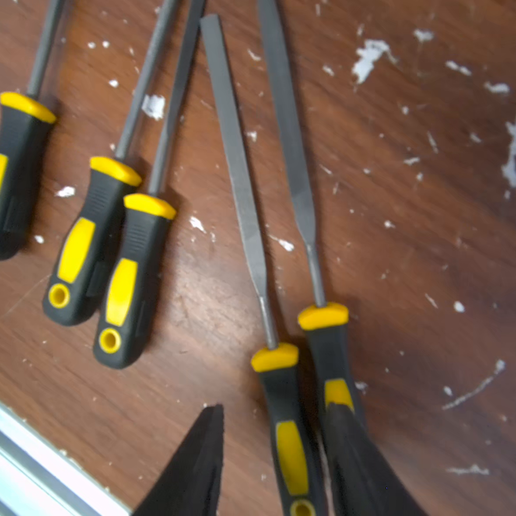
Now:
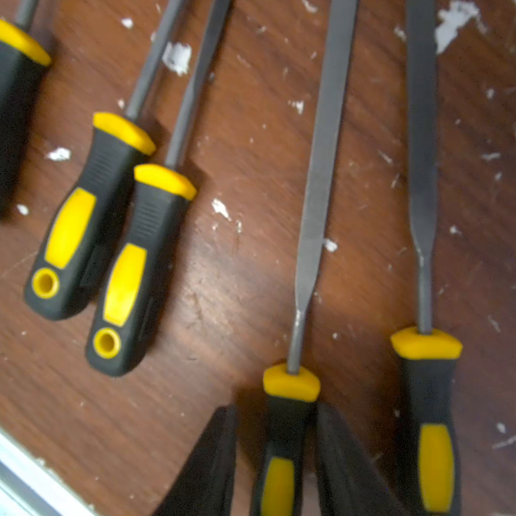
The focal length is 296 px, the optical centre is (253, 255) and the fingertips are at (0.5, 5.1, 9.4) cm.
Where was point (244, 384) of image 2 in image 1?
[228, 370]
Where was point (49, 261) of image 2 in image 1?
[61, 278]
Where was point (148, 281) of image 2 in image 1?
[140, 287]
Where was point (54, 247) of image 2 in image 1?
[65, 266]
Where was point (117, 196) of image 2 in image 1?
[113, 221]
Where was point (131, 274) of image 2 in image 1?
[126, 282]
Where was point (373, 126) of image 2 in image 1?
[313, 145]
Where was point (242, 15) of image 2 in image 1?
[202, 68]
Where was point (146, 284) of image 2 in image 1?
[139, 290]
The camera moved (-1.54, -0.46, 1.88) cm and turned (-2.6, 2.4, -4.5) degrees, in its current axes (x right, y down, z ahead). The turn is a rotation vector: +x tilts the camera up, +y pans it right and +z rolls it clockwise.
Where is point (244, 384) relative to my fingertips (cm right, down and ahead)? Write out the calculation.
Match in image 1: (228, 370)
Lens distortion: small
Corrected for the turn = (228, 370) rotated by (2.6, -2.4, 4.5) degrees = (208, 353)
Shift in x = 208 - 244 = -36 px
Pixels from centre = 208 - 253 = -45 px
Depth = (focal length * move right - pixels from centre * move ahead) / shift = (296 * (-1.54) - (-45) * 1.88) / (-36) = (-455.84 - (-84.6)) / (-36) = -371.24 / (-36) = 10.3 cm
Right of the camera: about -0.3 cm
Down from the camera: about 4.2 cm
From the fingertips = (right, down, depth) - fingertips = (-0.3, 4.2, 10.3) - (0.5, 5.1, 9.4) = (-0.8, -0.9, 0.9) cm
Between the fingers? maybe
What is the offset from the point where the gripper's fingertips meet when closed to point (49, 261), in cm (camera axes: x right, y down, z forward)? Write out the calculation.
Match in image 1: (61, 278)
Lens distortion: small, but non-square pixels can throw off triangulation
Estimated depth: about 8.9 cm
Right of the camera = (x - centre x) * depth / focal length = (49 - 253) * 8.9 / 296 = -6.1 cm
Down from the camera = (y - centre y) * depth / focal length = (261 - 255) * 8.9 / 296 = 0.2 cm
From the fingertips = (right, down, depth) - fingertips = (-6.1, 0.2, 8.9) - (0.5, 5.1, 9.4) = (-6.6, -4.9, -0.5) cm
Between the fingers? no
